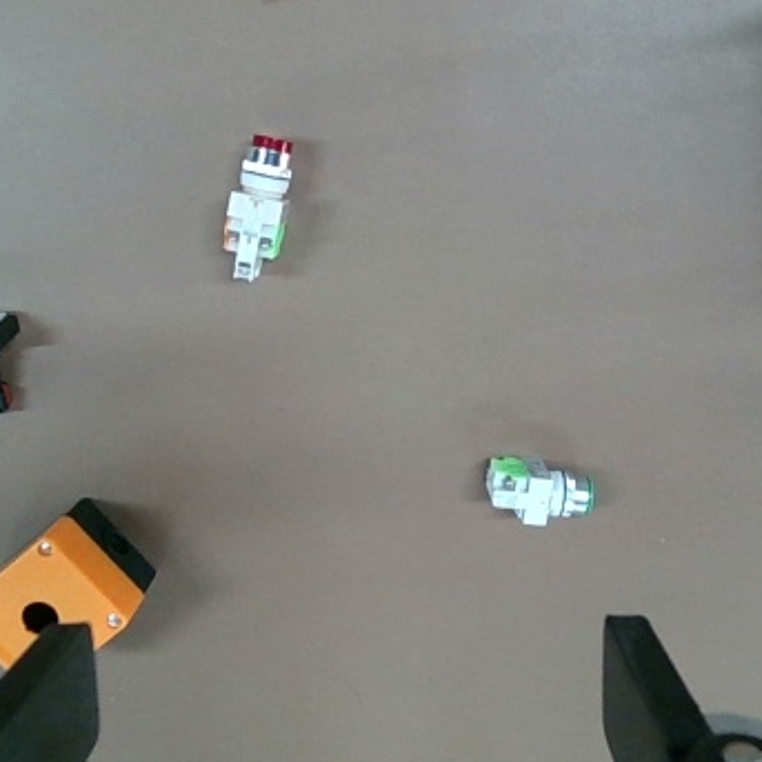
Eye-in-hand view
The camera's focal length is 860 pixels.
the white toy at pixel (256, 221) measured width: 1.3 inches.
